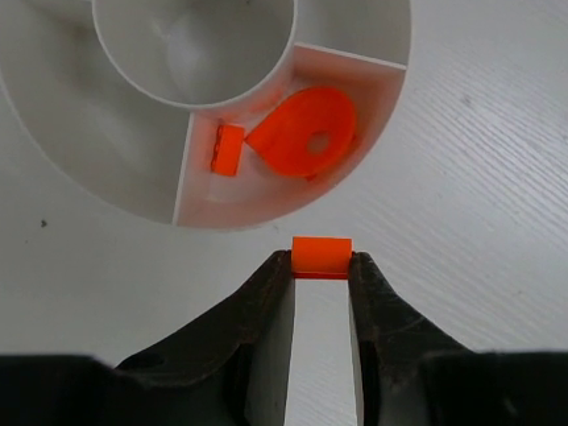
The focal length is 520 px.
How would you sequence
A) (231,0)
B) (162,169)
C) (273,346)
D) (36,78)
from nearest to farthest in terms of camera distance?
(273,346) < (36,78) < (231,0) < (162,169)

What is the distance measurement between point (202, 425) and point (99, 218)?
0.251 metres

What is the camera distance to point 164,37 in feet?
0.811

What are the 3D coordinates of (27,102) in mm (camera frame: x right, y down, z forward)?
(-94, -41, 200)

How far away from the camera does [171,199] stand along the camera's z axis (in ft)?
0.809

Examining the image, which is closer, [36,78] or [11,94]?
[11,94]

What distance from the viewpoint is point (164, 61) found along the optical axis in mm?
253

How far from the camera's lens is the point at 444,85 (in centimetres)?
27.6

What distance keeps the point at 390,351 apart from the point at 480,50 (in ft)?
0.805

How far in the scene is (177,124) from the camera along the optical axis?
27.3cm

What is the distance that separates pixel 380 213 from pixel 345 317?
0.063 m

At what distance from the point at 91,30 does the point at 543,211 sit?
258 mm

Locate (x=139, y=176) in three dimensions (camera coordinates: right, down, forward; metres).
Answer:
(-0.072, -0.019, 0.266)

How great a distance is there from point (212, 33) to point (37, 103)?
8.9cm

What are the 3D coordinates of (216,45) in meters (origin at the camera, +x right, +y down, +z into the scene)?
(-0.033, -0.082, 0.257)

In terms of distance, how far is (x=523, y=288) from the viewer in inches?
11.44

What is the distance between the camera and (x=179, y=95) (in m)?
0.258

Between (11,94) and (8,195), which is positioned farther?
(8,195)

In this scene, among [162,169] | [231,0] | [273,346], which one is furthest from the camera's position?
[162,169]

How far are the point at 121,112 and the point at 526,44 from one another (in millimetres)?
221

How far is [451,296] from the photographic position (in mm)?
291

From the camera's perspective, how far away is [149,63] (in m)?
0.222

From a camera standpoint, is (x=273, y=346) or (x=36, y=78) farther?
(x=36, y=78)
